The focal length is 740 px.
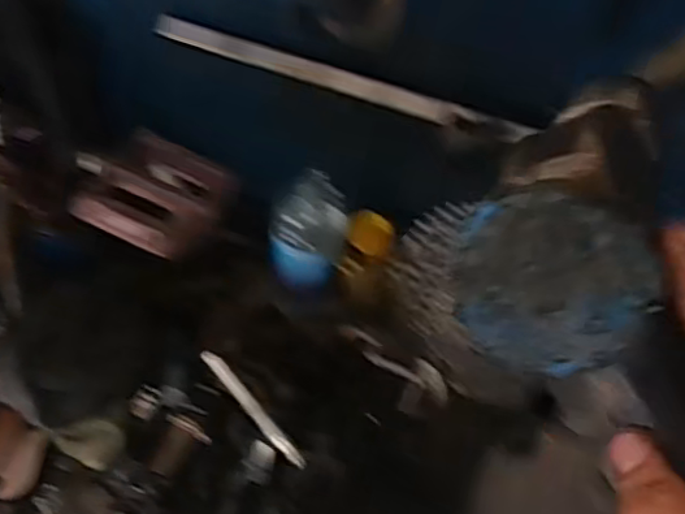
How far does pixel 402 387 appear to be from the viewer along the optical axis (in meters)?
0.770

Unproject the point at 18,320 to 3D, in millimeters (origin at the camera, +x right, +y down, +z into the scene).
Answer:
(-289, 58, 635)

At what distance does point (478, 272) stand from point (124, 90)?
2.029ft

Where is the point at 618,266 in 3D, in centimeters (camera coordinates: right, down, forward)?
(6.1, 0.3, 17.4)

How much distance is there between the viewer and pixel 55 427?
2.005 ft

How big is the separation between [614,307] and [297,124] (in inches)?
23.70

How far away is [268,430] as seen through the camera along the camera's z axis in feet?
2.188

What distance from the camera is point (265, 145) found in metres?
0.757

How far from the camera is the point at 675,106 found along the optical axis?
61.0 cm

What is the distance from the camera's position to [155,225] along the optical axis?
526 mm

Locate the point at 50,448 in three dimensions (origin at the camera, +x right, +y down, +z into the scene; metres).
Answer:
(-0.268, 0.175, 0.646)

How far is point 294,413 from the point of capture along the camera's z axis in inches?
26.96

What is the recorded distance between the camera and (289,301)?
829 mm

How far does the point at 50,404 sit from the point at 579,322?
1.725ft

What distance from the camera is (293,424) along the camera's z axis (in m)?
0.677

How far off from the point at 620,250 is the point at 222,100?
1.993 ft
